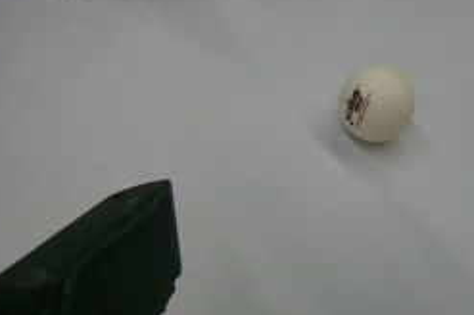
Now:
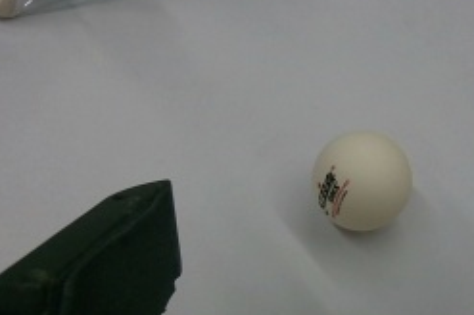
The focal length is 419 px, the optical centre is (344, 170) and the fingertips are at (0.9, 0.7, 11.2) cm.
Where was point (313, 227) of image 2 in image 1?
[335, 141]
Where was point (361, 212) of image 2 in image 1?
[378, 123]
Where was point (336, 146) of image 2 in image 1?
[359, 73]
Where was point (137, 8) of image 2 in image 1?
out of view
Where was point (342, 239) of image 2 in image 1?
[360, 150]
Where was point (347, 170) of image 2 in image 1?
[369, 86]
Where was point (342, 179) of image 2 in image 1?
[366, 92]
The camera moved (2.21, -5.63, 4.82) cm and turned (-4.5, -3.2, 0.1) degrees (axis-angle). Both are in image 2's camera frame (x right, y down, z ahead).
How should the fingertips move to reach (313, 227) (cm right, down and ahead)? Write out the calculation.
In image 1: (335, 141)
Lens distortion: small
Corrected for the turn = (335, 141) rotated by (4.5, 3.2, -0.1) degrees = (358, 108)
Shift in y = 108 - 227 = -119 px
Pixels from centre = 108 - 170 = -62 px
Depth = (focal length · move down - pixels from centre · move ahead) / shift = (419 · (-5.63) - (-62) · 4.82) / (-119) = (-2358.97 - (-298.84)) / (-119) = -2060.13 / (-119) = 17.3 cm
Right of the camera = (x - centre x) · depth / focal length = (313 - 344) · 17.3 / 419 = -1.3 cm
Down from the camera = (y - centre y) · depth / focal length = (227 - 170) · 17.3 / 419 = 2.4 cm
From the fingertips = (right, down, depth) - fingertips = (-1.3, 2.4, 17.3) - (0.9, 0.7, 11.2) = (-2.2, 1.7, 6.1) cm
If I closed now, would that point be between the fingertips? no
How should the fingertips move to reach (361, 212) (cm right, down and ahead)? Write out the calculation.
In image 1: (378, 123)
Lens distortion: small
Corrected for the turn = (378, 123) rotated by (4.5, 3.2, -0.1) degrees = (402, 89)
Shift in y = 89 - 212 = -123 px
Pixels from centre = 89 - 170 = -81 px
Depth = (focal length · move down - pixels from centre · move ahead) / shift = (419 · (-5.63) - (-81) · 4.82) / (-123) = (-2358.97 - (-390.42)) / (-123) = -1968.55 / (-123) = 16.0 cm
Right of the camera = (x - centre x) · depth / focal length = (361 - 344) · 16.0 / 419 = 0.6 cm
Down from the camera = (y - centre y) · depth / focal length = (212 - 170) · 16.0 / 419 = 1.6 cm
From the fingertips = (right, down, depth) - fingertips = (0.6, 1.6, 16.0) - (0.9, 0.7, 11.2) = (-0.3, 0.9, 4.8) cm
If I closed now, would that point be between the fingertips? no
